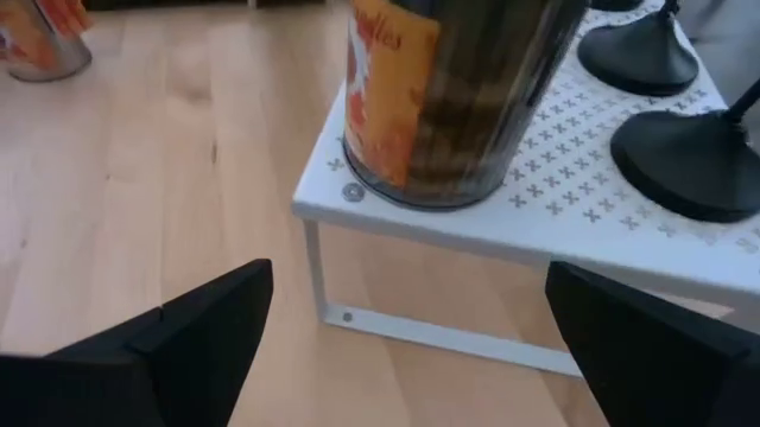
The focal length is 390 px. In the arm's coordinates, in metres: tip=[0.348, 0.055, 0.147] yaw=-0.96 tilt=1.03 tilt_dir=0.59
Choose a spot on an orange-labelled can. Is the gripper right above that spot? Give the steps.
Orange-labelled can: at (457, 96)
Spot straight below the gripper: (384, 404)
Offset right in the picture ≈ 0.012 m
Offset up in the picture ≈ 0.047 m
Picture right, in the arm's axes = (cos(yaw), sin(yaw)) = (cos(-0.96), sin(-0.96)) = (0.574, -0.819)
Picture up, in the arm's axes = (-sin(yaw), cos(yaw)) = (0.819, 0.574)
Move = offset right × picture right + offset up × picture up = 0.012 × (0.574, -0.819) + 0.047 × (0.819, 0.574) = (0.045, 0.017) m
Target = tip + move = (0.348, 0.055) + (0.045, 0.017) = (0.393, 0.072) m
Distance to move = √(0.045² + 0.017²) = 0.048 m
Lined up (within 0.02 m)? 0.048 ≥ 0.02, so no
